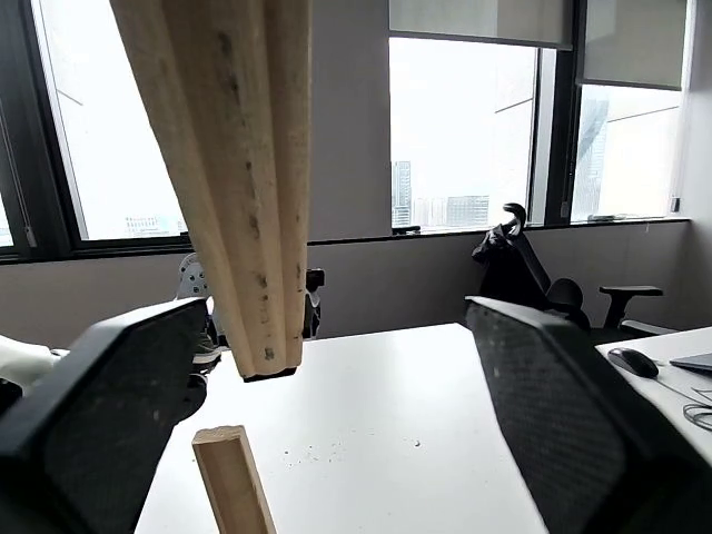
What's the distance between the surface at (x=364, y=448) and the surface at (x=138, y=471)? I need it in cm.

around 51.4 cm

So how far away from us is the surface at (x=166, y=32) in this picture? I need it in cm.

around 8.5 cm

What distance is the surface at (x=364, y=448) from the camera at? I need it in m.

around 0.529 m

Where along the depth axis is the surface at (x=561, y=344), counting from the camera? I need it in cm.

around 6.4 cm

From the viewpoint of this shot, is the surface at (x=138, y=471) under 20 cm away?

yes

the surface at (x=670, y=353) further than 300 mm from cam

yes

